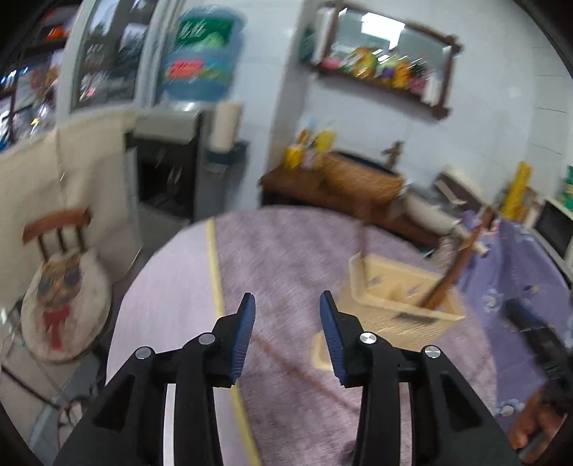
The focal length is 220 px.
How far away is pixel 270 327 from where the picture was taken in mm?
305

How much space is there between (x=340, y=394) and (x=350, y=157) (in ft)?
3.346

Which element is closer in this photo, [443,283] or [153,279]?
[443,283]

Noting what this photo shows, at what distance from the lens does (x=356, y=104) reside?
959mm

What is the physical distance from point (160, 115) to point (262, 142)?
1.373 ft

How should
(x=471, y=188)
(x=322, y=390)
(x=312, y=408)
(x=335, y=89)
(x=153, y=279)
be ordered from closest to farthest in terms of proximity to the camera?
(x=312, y=408) → (x=322, y=390) → (x=153, y=279) → (x=471, y=188) → (x=335, y=89)

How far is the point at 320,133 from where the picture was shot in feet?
3.449

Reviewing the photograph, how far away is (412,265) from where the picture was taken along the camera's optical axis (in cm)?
53.1

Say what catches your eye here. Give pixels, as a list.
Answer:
- cat cushion (61, 298)

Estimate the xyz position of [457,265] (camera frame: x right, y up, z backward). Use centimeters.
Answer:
(21.4, -3.1, -21.5)

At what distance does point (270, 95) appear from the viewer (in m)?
0.711

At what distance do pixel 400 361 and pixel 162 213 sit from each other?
90.5 centimetres

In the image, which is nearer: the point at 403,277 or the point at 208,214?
the point at 403,277

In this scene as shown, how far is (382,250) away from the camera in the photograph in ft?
1.826

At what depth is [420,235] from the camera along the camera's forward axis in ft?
2.464

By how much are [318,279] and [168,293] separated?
0.273 metres

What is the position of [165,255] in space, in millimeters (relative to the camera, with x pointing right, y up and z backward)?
(-228, -28, -369)

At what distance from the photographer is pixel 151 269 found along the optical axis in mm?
331
